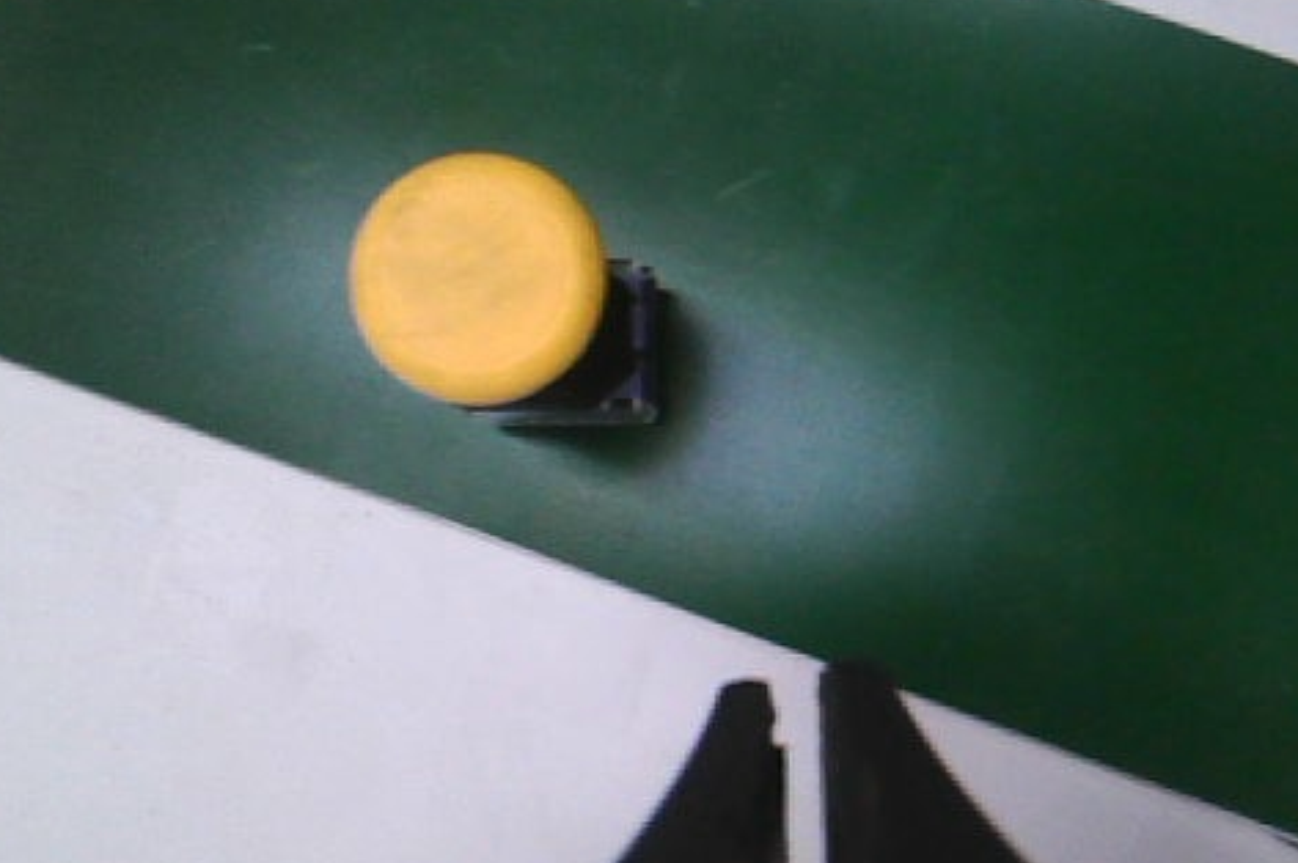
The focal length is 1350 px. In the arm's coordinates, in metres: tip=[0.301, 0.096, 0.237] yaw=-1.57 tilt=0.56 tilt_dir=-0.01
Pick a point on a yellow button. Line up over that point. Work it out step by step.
Yellow button: pixel (477, 251)
Going straight down, the gripper lands at: (816, 730)
Offset right in the image ≈ -0.045 m
Offset up in the image ≈ 0.067 m
Image right, in the arm's axes = (cos(yaw), sin(yaw)) = (cos(-1.57), sin(-1.57)) = (0.001, -1.000)
Image up, in the arm's axes = (-sin(yaw), cos(yaw)) = (1.000, 0.001)
Move = offset right × image right + offset up × image up = -0.045 × (0.001, -1.000) + 0.067 × (1.000, 0.001) = (0.067, 0.045) m
Target = tip + move = (0.301, 0.096) + (0.067, 0.045) = (0.368, 0.141) m
Distance to move = √(0.067² + 0.045²) = 0.081 m
Already lined up (within 0.02 m)? 0.081 ≥ 0.02, so no
